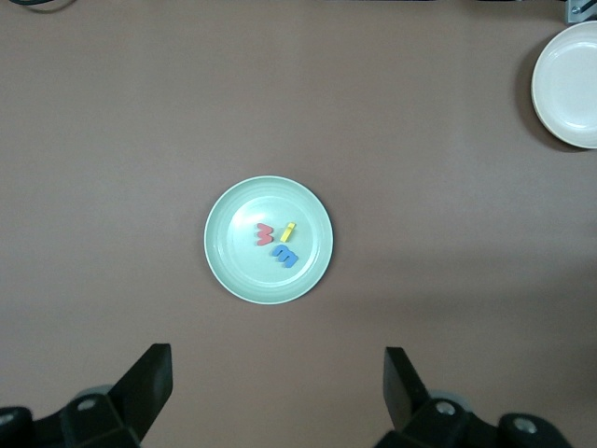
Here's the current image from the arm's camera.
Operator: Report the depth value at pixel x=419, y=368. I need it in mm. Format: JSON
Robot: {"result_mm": 590}
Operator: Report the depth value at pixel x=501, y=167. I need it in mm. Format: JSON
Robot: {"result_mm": 587}
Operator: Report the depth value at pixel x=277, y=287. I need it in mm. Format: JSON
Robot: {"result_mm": 575}
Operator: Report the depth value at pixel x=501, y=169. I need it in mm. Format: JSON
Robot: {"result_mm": 587}
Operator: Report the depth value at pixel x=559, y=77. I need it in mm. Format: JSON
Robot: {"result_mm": 578}
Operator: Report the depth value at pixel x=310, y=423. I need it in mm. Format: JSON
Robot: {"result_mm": 590}
